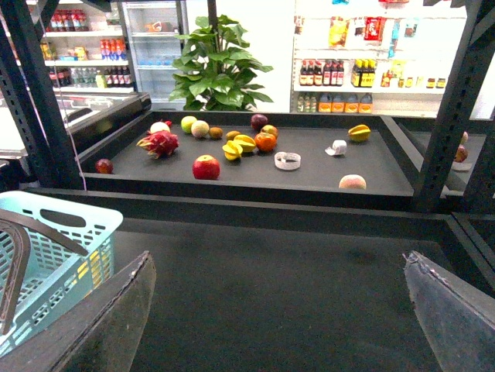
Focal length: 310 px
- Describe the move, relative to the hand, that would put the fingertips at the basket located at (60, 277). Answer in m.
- left 0.27 meters, then down 0.25 meters, then forward 0.23 meters
